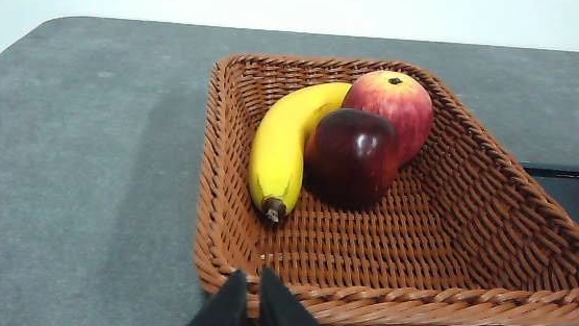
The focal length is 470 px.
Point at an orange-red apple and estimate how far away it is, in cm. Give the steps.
Position in the image: (395, 106)
Edges: (363, 75), (423, 143)
Size in pixels = sqrt((423 - 363)^2 + (143 - 75)^2) = 91 px
Real size ≈ 6.9 cm
Depth = focal length * real size / size in pixels = 470 * 6.9 / 91 = 35.6 cm
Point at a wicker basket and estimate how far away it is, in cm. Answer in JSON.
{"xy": [497, 222], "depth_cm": 28.1}
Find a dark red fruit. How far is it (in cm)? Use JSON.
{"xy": [352, 155], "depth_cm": 30.4}
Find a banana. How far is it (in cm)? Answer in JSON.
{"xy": [281, 143], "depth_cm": 32.5}
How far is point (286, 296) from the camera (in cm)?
10.4
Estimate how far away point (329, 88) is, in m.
0.405
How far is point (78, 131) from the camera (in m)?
0.416
